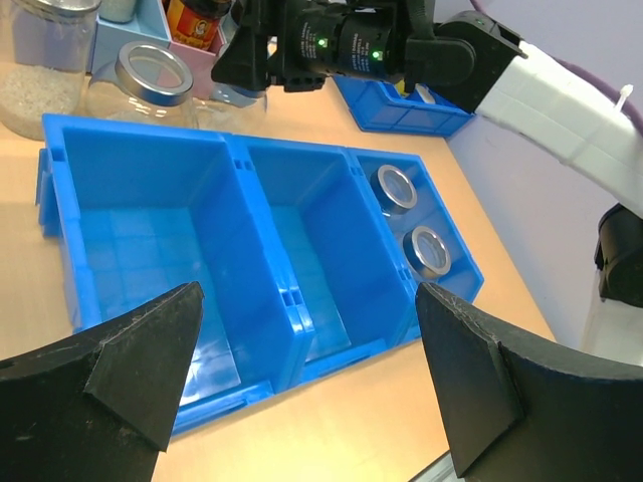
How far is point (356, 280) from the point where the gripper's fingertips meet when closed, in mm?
318

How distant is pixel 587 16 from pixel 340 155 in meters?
0.634

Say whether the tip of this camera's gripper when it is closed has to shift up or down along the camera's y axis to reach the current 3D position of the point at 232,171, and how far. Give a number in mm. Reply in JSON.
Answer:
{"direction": "up", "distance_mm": 86}

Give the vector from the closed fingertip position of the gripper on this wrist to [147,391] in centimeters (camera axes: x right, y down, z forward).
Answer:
(-4.2, 2.3, -4.5)

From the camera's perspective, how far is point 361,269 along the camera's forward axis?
17.98 inches

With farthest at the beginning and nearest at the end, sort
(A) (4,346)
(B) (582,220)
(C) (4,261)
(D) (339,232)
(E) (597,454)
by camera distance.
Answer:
(B) (582,220)
(D) (339,232)
(C) (4,261)
(A) (4,346)
(E) (597,454)

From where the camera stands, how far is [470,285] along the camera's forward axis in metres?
0.516

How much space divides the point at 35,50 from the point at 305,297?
34.1cm

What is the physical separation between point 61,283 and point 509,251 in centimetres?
82.3

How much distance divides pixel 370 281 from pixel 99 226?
0.282m

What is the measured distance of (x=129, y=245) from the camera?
0.380m

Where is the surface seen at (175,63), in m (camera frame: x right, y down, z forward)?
(-0.148, -0.182, 0.387)

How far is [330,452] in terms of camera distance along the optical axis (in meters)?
0.397

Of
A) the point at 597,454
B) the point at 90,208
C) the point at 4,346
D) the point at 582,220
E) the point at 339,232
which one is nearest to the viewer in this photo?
the point at 597,454

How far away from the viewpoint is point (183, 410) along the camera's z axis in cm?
29.2

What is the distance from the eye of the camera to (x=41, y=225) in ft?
1.111

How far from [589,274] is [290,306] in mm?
693

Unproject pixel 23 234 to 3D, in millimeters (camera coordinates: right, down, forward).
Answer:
(-258, -11, 333)

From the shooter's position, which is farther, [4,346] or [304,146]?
[304,146]

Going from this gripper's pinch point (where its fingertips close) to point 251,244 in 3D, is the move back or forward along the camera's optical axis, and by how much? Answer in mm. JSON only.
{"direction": "forward", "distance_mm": 198}

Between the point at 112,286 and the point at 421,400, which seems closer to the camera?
the point at 112,286

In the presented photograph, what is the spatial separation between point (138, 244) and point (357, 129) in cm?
46.9

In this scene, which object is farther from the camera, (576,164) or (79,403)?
(576,164)

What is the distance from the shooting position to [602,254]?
0.367 m

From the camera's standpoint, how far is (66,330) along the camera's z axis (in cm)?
31.9

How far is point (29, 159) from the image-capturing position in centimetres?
36.6

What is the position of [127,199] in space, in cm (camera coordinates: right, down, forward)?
(-19.3, -4.7, 38.2)
